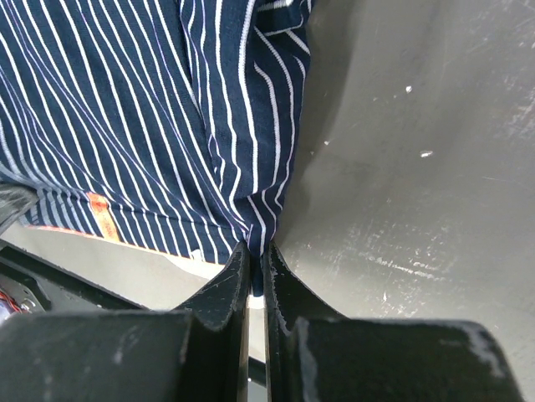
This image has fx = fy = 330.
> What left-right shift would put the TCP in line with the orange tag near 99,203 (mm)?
78 millimeters to the left
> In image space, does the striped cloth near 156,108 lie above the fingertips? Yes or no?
yes
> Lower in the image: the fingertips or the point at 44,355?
the point at 44,355
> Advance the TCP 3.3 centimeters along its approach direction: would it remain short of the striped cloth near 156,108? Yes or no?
no
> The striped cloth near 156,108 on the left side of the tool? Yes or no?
yes
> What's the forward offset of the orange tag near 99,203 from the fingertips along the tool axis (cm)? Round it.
2 centimeters
